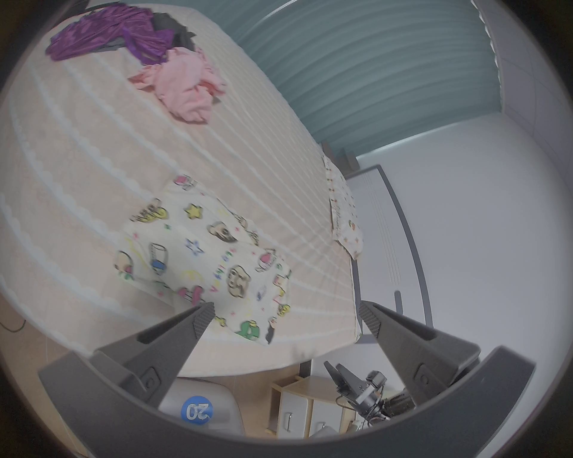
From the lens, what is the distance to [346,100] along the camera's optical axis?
3.680 ft

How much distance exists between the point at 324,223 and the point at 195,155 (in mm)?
632

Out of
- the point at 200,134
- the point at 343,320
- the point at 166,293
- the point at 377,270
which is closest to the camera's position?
the point at 166,293

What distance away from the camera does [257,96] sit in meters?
0.584

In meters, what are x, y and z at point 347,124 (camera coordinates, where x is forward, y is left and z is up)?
(1.345, -0.638, 1.080)

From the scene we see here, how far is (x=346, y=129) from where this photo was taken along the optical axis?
55.19 inches

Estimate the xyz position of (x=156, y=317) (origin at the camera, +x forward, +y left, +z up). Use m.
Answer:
(0.147, 0.167, -0.115)

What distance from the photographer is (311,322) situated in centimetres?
43.6

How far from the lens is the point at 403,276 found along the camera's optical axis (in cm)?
81.1

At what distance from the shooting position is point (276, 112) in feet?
2.311

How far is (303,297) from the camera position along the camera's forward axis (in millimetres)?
439

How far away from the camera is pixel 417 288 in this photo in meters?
0.722

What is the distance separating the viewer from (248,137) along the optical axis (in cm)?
43.0

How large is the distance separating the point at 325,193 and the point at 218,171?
0.740 metres

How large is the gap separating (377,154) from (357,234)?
1.146 metres

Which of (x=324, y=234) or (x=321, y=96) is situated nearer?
(x=324, y=234)

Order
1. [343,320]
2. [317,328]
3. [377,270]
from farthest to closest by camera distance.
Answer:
[377,270] > [343,320] > [317,328]

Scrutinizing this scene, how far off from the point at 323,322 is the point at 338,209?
623 mm

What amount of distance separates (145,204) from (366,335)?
1150 mm

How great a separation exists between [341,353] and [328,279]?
628mm

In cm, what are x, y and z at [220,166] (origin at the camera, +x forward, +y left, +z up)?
(31.4, 14.4, 13.9)

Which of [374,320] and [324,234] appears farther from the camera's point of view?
[324,234]

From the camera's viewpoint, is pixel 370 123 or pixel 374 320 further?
pixel 370 123
